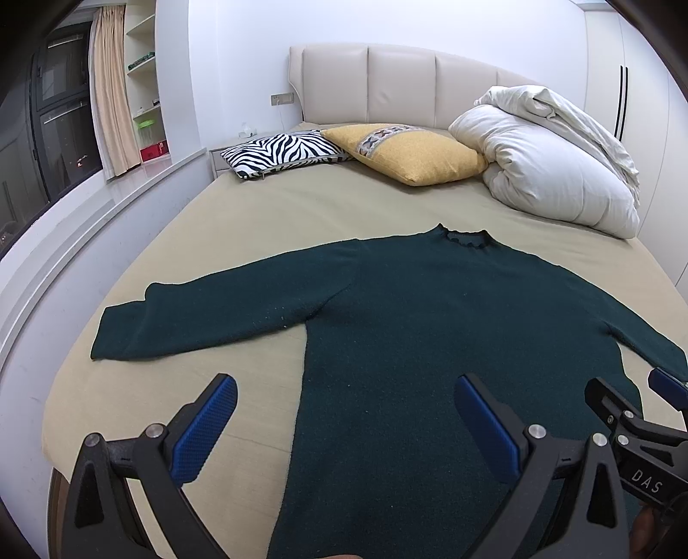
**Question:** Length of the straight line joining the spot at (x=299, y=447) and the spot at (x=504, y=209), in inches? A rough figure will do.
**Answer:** 25 inches

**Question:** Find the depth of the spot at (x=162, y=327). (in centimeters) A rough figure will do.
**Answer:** 25 centimeters

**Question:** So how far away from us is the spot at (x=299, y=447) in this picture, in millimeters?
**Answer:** 177 millimeters

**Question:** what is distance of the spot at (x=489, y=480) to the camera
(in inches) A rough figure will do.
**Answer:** 6 inches

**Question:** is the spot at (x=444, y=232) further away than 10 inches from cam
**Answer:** yes

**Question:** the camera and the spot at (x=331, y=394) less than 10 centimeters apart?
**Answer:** no

